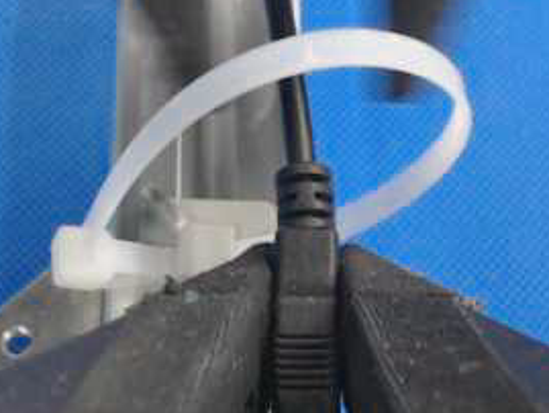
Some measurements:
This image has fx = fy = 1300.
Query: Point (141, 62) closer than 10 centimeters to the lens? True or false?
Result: false
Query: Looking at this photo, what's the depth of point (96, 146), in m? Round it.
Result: Close to 0.23 meters.
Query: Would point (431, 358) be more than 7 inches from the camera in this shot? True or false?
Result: false
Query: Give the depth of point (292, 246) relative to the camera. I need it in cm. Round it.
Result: The depth is 15 centimeters.
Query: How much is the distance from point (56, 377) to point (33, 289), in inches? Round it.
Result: 4 inches or so.
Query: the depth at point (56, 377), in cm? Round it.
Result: Approximately 9 centimeters.
